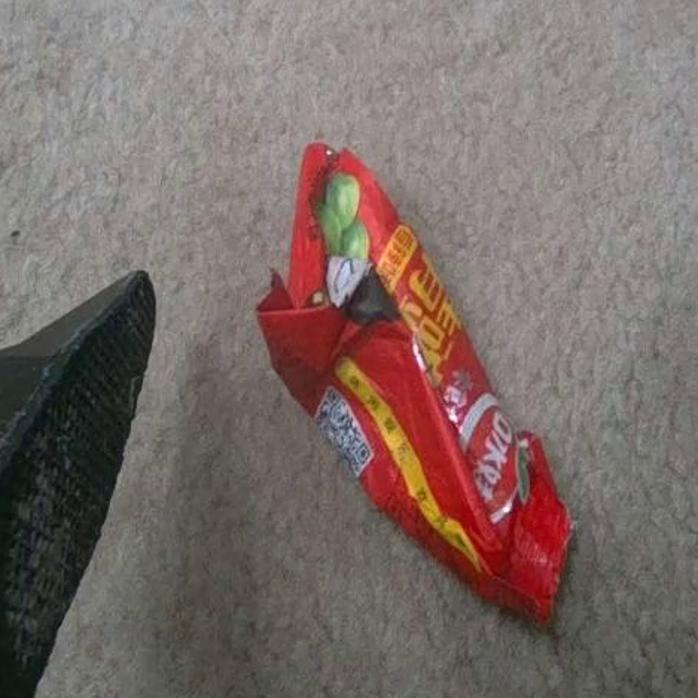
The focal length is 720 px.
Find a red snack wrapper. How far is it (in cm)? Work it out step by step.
Location: (412, 393)
Opposite edges: (331, 443), (476, 355)
Apparent size = sqrt((476 - 331)^2 + (443 - 355)^2) = 170 px
Physical size ≈ 3.0 cm
Depth = focal length * physical size / apparent size = 720 * 3.0 / 170 = 12.7 cm
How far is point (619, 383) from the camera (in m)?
0.152
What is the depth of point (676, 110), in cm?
17.6
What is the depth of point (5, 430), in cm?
8.5
